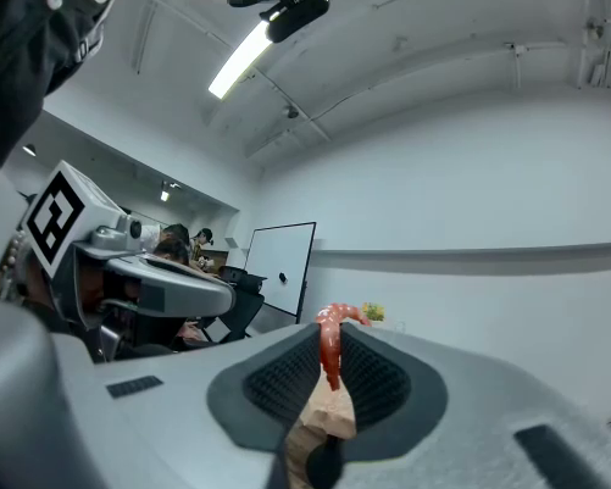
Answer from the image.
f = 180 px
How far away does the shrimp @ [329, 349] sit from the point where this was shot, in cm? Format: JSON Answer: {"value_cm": 10.0}
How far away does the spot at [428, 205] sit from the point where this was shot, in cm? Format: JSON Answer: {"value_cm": 107.4}
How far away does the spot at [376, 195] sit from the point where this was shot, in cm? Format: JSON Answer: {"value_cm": 138.7}
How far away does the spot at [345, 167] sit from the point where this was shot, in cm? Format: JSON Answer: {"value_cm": 169.2}
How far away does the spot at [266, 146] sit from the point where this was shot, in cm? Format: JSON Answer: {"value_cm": 238.3}
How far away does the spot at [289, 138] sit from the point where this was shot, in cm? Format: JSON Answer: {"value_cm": 213.3}
